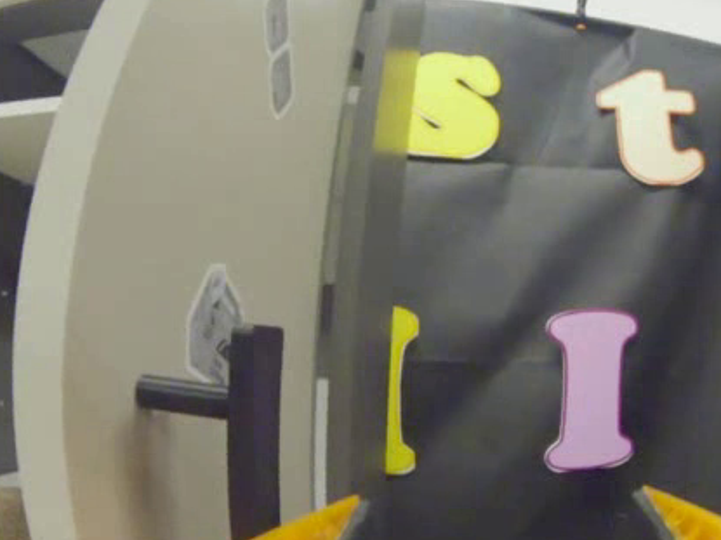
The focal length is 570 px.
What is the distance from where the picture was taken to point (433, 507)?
0.77 meters

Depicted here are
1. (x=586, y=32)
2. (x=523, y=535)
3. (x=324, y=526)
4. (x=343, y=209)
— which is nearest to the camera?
(x=324, y=526)

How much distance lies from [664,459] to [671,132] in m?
0.65

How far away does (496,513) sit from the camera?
30.09 inches

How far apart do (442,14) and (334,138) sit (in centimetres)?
75.1

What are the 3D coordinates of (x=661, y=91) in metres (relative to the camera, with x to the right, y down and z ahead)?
(0.538, -0.388, 0.867)

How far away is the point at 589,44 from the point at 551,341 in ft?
2.15

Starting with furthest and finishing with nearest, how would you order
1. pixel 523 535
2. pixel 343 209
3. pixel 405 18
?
pixel 523 535 → pixel 405 18 → pixel 343 209

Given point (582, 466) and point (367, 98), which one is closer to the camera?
point (367, 98)

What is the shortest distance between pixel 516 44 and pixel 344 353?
2.754ft

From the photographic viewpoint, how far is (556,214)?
2.720 feet

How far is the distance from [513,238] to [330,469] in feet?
1.96

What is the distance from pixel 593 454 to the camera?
76.3 centimetres

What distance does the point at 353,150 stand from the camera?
0.36 metres

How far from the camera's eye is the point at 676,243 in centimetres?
79.8

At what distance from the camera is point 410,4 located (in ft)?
1.51

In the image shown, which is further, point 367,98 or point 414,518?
point 414,518

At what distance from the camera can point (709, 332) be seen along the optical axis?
777mm

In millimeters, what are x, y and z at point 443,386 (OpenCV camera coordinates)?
(120, 196, 799)

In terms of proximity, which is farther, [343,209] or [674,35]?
[674,35]

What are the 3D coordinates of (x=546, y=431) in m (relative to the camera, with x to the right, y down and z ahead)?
(0.276, 0.282, 0.776)

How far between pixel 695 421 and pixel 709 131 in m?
0.60

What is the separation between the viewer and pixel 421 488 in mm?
775
